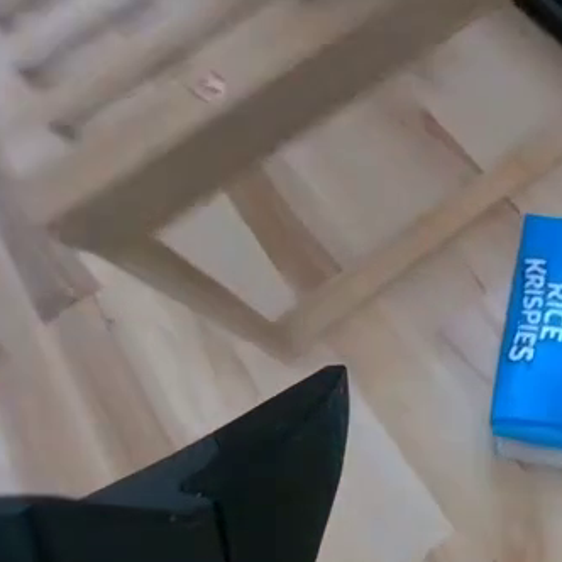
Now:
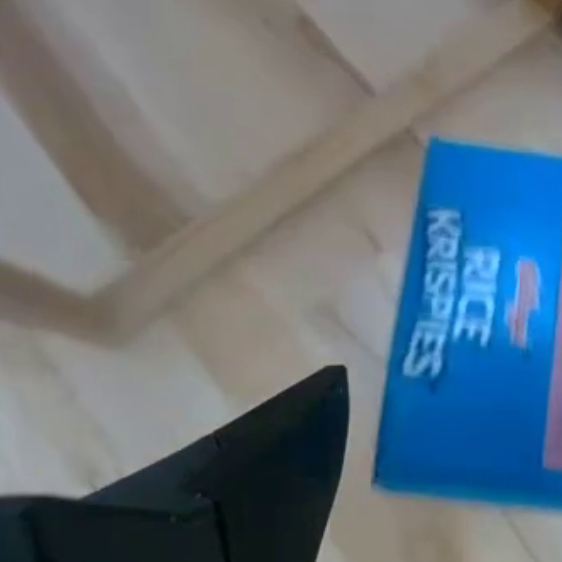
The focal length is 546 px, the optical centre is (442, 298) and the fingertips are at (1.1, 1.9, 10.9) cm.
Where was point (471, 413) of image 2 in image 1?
[549, 386]
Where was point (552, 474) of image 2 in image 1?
out of view
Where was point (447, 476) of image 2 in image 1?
[533, 423]
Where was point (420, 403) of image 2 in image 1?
[517, 378]
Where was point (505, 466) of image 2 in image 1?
out of view
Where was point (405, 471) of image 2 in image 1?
[511, 420]
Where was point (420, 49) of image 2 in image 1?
[517, 136]
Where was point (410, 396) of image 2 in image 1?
[514, 372]
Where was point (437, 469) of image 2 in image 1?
[526, 419]
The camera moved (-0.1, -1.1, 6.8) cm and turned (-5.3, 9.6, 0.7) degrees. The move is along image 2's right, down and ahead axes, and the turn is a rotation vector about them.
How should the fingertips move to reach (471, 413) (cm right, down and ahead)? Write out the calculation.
In image 1: (549, 386)
Lens distortion: small
With the camera's turn undone = (549, 386) rotated by (5.3, -9.6, -0.7) degrees = (456, 333)
Shift in y = 333 - 413 = -80 px
Pixels from centre = 333 - 298 = 35 px
Depth = (focal length · move down - pixels from centre · move ahead) / shift = (546 · (-1.1) - 35 · 6.8) / (-80) = (-600.6 - 238) / (-80) = -838.6 / (-80) = 10.5 cm
Right of the camera = (x - centre x) · depth / focal length = (471 - 442) · 10.5 / 546 = 0.6 cm
Down from the camera = (y - centre y) · depth / focal length = (413 - 298) · 10.5 / 546 = 2.2 cm
Offset = (right, down, depth) - fingertips = (0.6, 2.2, 10.5) - (1.1, 1.9, 10.9) = (-0.5, 0.3, -0.4) cm
Would the fingertips close on that exact spot? yes
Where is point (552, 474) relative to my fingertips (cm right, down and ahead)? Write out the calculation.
In image 1: out of view, so can't triangulate
Depth by eye ≈ 9.7 cm
Right of the camera = (x - centre x) · depth / focal length = (552 - 442) · 9.7 / 546 = 2.0 cm
Down from the camera = (y - centre y) · depth / focal length = (474 - 298) · 9.7 / 546 = 3.1 cm
Offset = (right, down, depth) - fingertips = (2.0, 3.1, 9.7) - (1.1, 1.9, 10.9) = (0.9, 1.2, -1.2) cm
Would the fingertips close on that exact spot? yes
